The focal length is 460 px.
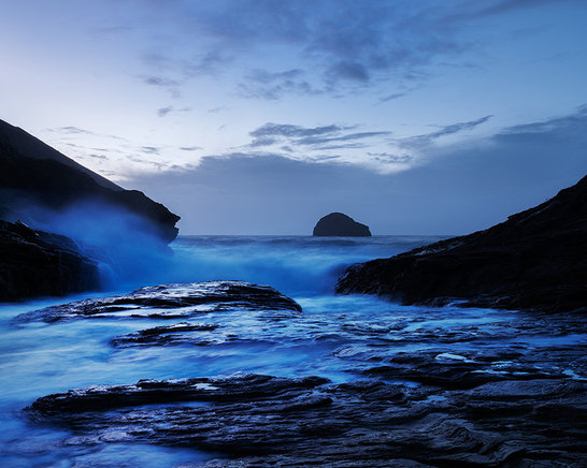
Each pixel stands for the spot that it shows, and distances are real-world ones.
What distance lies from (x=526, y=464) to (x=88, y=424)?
10.7 ft

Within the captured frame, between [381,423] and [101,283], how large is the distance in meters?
18.3

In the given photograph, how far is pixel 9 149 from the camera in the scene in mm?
22791

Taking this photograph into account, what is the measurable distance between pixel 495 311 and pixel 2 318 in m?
11.0

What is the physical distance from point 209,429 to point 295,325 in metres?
5.23

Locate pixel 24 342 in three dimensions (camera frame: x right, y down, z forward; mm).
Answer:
(-4617, 1874, 7770)

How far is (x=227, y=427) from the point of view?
3.52 meters

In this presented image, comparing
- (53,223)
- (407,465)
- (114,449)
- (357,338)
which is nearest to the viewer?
(407,465)

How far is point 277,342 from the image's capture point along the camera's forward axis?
7062mm

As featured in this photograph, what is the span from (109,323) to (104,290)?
37.9ft

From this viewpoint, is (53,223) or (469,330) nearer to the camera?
(469,330)

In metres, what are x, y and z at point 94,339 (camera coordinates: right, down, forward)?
(-3.40, 1.81, 7.77)

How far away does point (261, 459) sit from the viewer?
9.49ft

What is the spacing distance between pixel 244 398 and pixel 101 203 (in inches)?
1111

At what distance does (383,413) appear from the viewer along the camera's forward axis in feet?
12.0

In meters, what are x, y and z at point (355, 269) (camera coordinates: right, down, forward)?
(2.51, 1.48, 19.05)

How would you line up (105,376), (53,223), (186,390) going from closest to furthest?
(186,390), (105,376), (53,223)

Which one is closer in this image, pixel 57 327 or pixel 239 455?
pixel 239 455

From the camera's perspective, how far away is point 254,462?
2860 millimetres

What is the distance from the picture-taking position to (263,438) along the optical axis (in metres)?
3.26

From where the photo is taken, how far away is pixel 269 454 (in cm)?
299

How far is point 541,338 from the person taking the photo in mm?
6804

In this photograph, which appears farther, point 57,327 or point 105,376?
point 57,327
